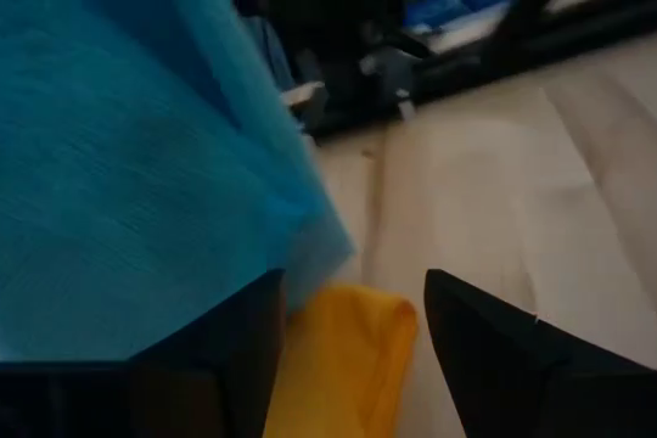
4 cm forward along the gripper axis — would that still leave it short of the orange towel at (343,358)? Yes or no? yes
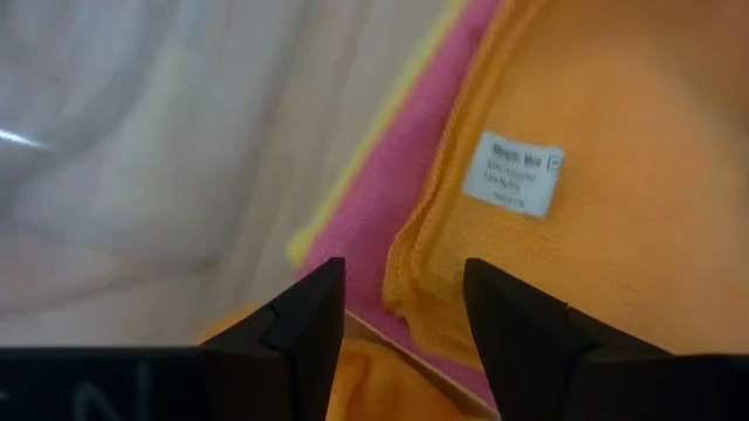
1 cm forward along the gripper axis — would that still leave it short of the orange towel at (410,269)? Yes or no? yes
